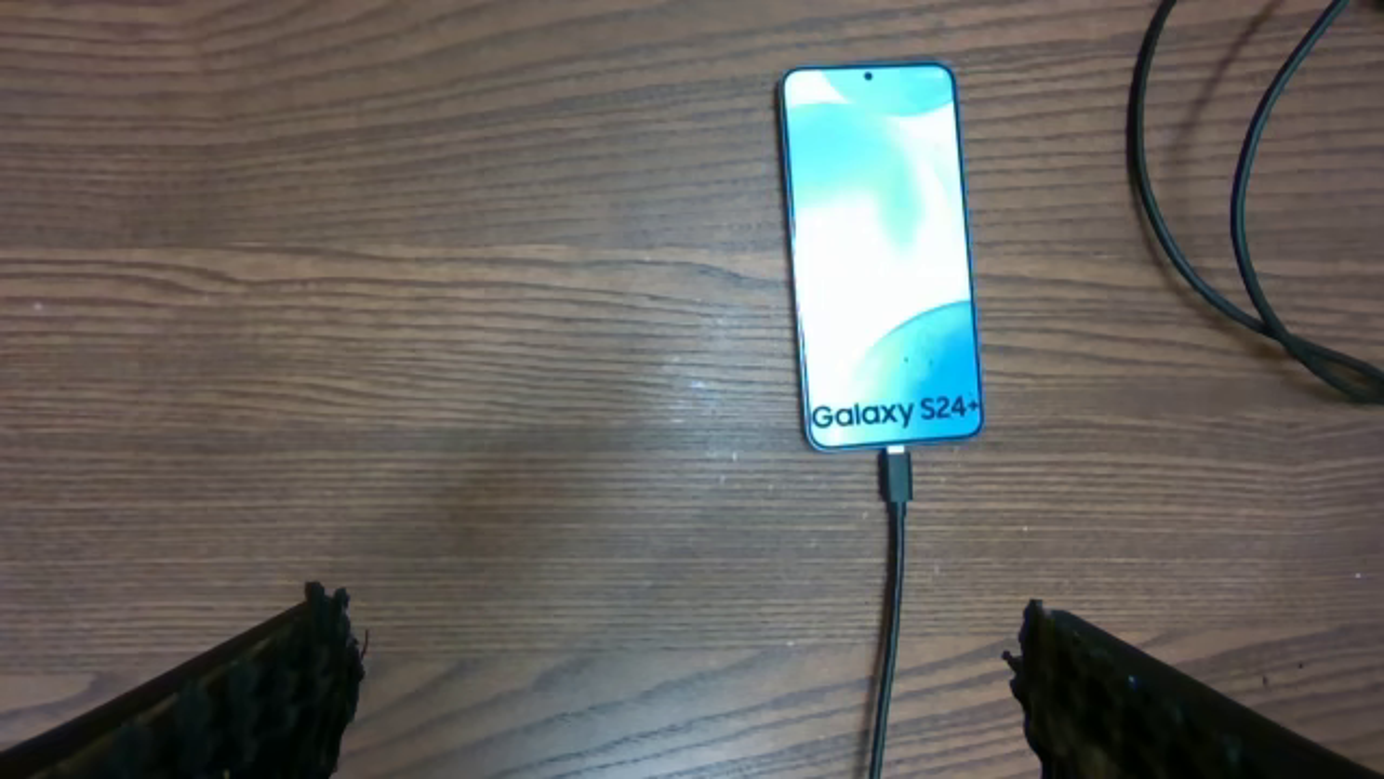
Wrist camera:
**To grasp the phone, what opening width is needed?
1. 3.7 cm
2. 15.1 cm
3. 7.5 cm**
3

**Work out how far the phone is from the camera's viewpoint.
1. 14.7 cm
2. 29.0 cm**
2

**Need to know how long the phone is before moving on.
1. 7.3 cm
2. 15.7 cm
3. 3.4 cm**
2

